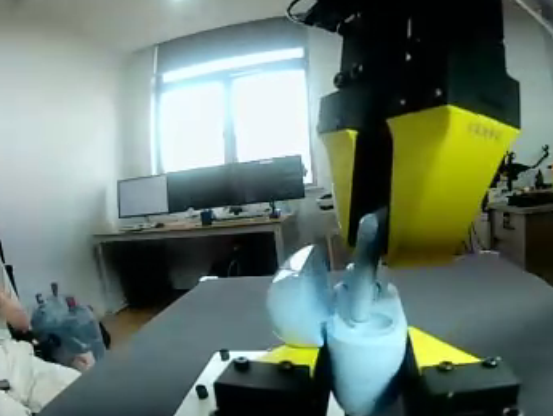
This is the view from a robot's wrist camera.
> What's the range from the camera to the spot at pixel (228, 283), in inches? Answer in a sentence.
The spot at pixel (228, 283) appears at a camera distance of 29.3 in.
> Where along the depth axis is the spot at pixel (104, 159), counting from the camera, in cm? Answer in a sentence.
From the lens, the spot at pixel (104, 159) is about 275.6 cm away.
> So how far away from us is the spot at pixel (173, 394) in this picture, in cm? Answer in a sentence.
The spot at pixel (173, 394) lies at roughly 31.4 cm from the camera.
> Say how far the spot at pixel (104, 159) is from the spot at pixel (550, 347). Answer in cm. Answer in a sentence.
As the crow flies, the spot at pixel (104, 159) to the spot at pixel (550, 347) is 317.3 cm.
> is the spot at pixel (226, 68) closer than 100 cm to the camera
no
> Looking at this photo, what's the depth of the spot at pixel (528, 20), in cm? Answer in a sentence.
The camera is separated from the spot at pixel (528, 20) by 208.2 cm.
